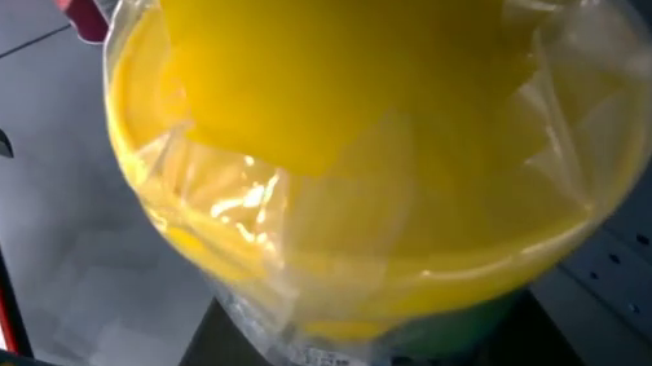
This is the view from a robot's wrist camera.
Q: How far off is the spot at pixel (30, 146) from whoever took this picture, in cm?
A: 33.2 cm, roughly.
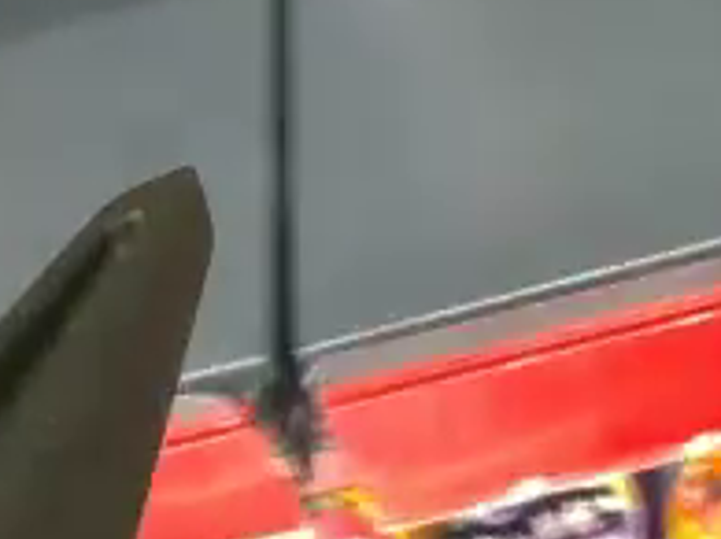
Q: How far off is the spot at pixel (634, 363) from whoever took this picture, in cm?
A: 25.5 cm, roughly.
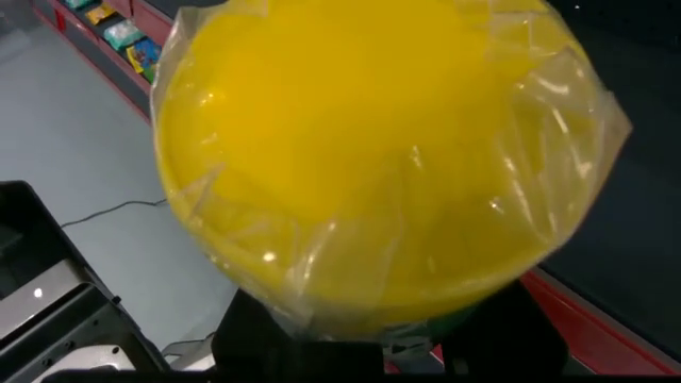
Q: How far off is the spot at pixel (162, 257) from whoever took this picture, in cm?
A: 129.4 cm, roughly.
